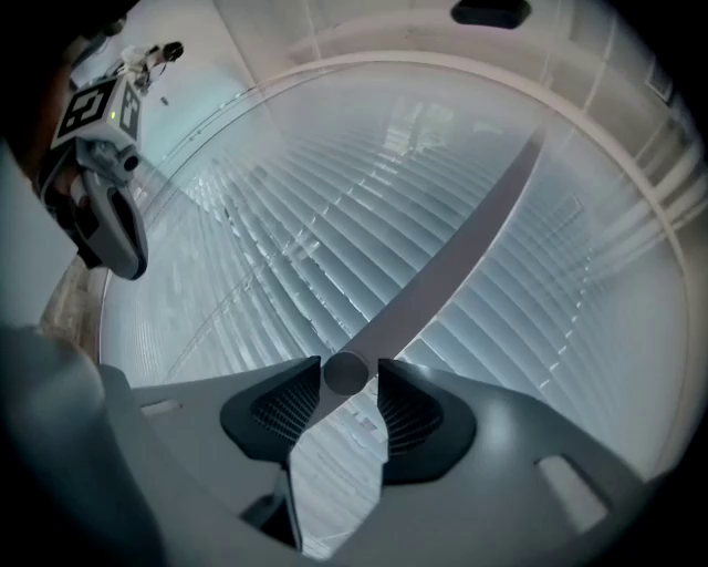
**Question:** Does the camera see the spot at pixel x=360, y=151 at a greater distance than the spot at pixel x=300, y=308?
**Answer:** yes

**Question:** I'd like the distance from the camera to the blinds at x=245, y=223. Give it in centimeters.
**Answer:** 25.5

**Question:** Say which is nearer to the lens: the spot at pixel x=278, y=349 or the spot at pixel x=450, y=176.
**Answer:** spot at pixel x=278, y=349

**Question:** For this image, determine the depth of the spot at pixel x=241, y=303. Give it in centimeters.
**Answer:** 20.0

